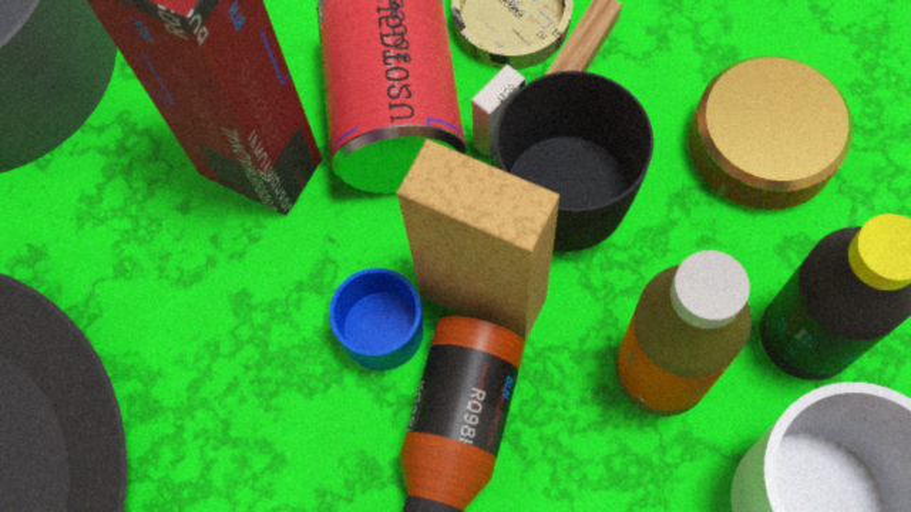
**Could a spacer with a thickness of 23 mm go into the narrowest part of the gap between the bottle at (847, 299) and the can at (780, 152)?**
Yes

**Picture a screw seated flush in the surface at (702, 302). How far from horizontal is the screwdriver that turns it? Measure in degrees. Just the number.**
90

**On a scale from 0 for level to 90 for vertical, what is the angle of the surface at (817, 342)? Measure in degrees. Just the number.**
90

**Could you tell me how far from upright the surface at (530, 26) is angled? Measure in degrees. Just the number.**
90

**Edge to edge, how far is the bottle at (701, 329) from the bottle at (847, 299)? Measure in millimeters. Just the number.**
31

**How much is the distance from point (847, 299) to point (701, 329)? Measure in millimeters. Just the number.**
74

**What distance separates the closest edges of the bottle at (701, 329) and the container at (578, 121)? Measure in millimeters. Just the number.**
49

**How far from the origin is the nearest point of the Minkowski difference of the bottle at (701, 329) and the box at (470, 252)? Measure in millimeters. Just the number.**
47

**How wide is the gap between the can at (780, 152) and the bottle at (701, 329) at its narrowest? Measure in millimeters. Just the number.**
81

